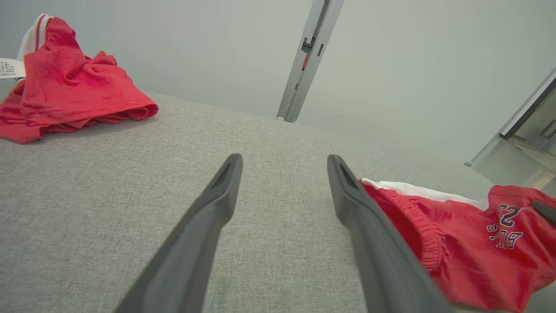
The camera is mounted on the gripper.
Along the viewing direction, how far away is the spot at [474, 37]? Round it. Answer: 0.66 metres
Does the spot at [287, 299] appear deeper in the image than the spot at [293, 163]? Answer: No
What's the as-the-crow-flies distance from the spot at [287, 299] to the spot at [269, 252]? Round it. Answer: 0.04 metres
Distance from the spot at [223, 254] to the spot at [467, 107]? Round it. Answer: 1.06 metres
How far apart, point to point, are the spot at [293, 163] and the spot at [474, 37]? Round it. Answer: 0.82 metres
Let me know the depth of the spot at [415, 133]. Round it. Answer: 0.86 metres
What's the camera depth reading for the spot at [269, 252]? Round it. Answer: 0.19 metres
